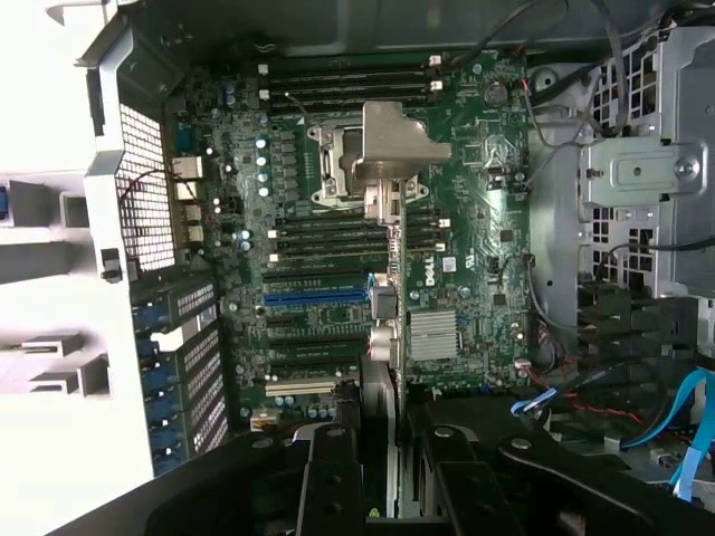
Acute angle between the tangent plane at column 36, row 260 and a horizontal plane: 86°
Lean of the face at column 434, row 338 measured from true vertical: 89°
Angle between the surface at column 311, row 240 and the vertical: 87°
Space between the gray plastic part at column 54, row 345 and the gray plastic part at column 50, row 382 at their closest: 0.019 metres
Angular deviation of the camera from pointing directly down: 6°
